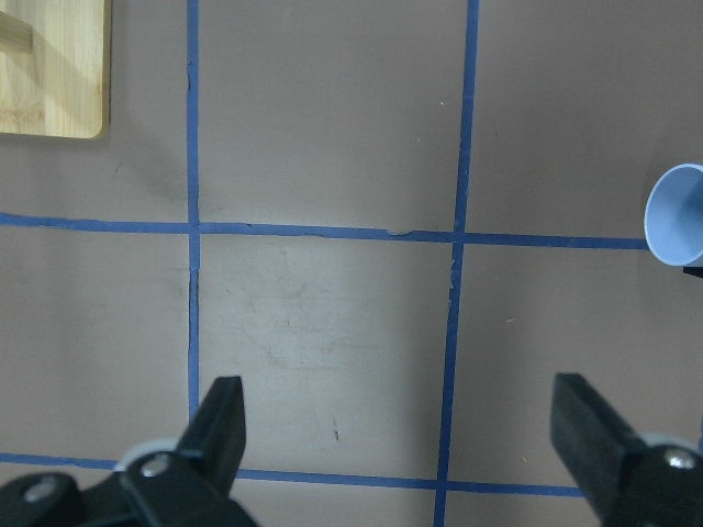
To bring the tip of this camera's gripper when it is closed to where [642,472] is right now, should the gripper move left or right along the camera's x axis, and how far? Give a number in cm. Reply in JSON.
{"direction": "right", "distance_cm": 4.2}

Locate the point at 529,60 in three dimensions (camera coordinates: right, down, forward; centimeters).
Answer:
(14.2, -16.9, 43.0)

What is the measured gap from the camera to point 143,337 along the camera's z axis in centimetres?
47.4

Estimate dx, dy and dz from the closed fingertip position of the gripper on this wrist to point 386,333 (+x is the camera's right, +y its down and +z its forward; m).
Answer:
(0.012, 0.026, 0.306)

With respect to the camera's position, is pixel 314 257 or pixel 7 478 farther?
pixel 7 478

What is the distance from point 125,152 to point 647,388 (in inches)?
20.19

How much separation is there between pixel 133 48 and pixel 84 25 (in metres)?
0.04

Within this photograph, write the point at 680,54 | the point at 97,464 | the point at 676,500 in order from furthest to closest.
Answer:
1. the point at 97,464
2. the point at 680,54
3. the point at 676,500

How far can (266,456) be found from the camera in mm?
486

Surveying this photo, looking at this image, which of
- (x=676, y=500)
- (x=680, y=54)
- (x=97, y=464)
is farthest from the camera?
(x=97, y=464)

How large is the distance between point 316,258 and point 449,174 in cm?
13.8

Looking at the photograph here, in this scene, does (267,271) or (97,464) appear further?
(97,464)

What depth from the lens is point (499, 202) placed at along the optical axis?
1.465ft

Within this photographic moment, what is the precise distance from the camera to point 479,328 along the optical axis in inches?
18.19

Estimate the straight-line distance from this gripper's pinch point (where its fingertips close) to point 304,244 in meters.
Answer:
0.31

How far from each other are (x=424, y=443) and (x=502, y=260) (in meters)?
0.18

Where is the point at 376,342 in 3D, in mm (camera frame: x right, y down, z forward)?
(14, 73, 467)

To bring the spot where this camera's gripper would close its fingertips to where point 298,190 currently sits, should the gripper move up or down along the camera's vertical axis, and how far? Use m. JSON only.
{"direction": "up", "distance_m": 0.101}

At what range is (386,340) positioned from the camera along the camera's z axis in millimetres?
467

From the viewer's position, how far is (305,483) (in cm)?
48.8

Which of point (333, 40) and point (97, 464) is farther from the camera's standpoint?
point (97, 464)

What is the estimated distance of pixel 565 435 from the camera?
135 mm

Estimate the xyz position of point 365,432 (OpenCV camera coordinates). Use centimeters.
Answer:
(0.4, 15.9, 47.9)

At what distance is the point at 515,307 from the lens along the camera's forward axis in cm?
45.8

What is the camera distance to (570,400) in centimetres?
13.1

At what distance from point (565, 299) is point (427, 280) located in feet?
0.40

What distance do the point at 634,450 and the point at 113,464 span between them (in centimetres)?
51.0
